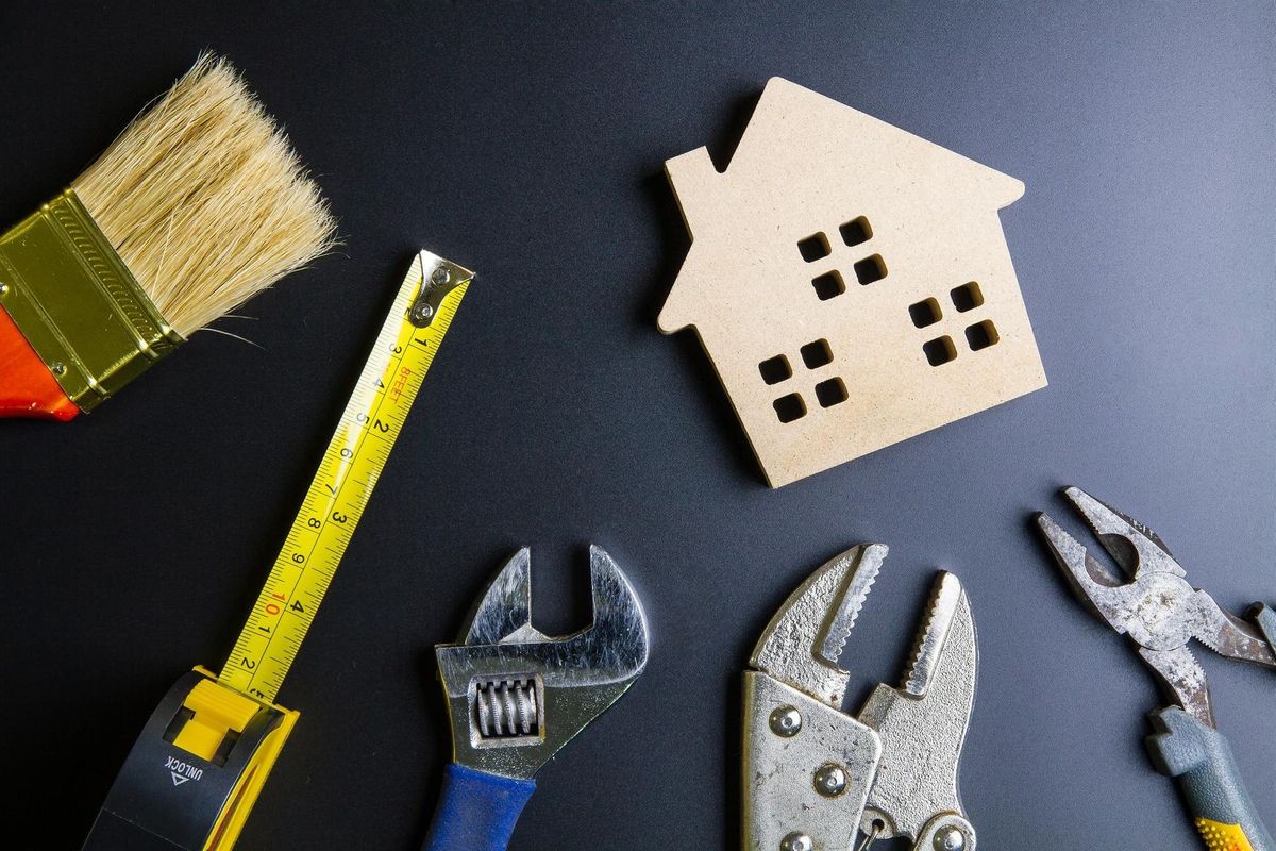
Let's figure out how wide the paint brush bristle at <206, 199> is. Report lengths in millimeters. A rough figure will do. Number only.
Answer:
57
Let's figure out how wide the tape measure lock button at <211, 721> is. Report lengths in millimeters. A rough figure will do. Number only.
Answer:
20
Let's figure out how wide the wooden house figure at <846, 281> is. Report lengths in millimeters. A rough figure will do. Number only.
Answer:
90
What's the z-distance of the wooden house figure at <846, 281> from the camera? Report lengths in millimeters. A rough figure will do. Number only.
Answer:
346
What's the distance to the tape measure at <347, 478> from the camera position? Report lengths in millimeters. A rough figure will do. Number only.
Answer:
340
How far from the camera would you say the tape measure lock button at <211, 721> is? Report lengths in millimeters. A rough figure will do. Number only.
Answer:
321
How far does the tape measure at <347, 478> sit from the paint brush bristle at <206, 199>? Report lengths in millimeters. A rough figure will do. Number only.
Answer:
76
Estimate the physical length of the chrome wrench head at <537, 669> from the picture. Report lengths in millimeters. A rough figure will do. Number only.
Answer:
62
